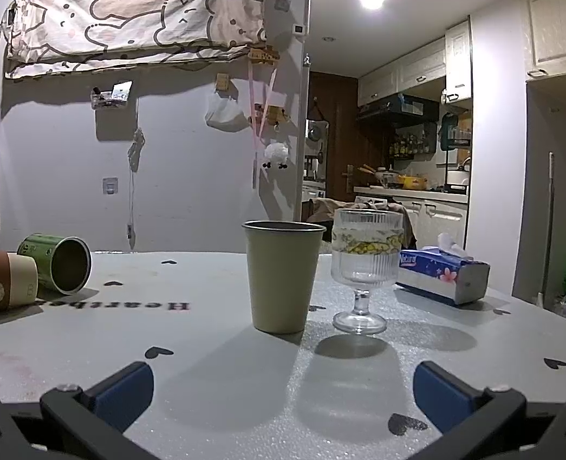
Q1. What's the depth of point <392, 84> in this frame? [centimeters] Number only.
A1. 296.3

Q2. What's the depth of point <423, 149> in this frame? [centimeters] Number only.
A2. 321.9

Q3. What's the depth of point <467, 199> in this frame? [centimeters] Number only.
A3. 202.9

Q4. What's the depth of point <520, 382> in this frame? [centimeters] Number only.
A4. 27.4

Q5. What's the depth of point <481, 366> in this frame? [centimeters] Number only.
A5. 30.9

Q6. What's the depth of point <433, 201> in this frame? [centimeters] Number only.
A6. 234.9

